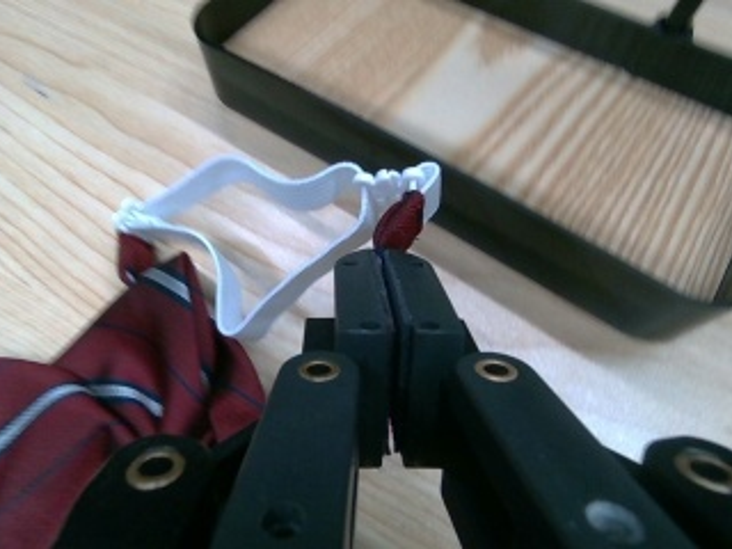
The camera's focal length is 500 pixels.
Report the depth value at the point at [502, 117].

184 millimetres

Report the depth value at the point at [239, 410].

128 millimetres

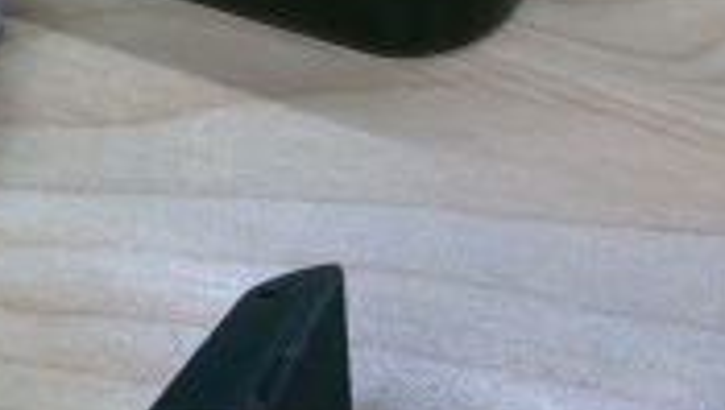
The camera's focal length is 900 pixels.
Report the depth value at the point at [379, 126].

134 millimetres

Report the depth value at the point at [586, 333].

111 millimetres

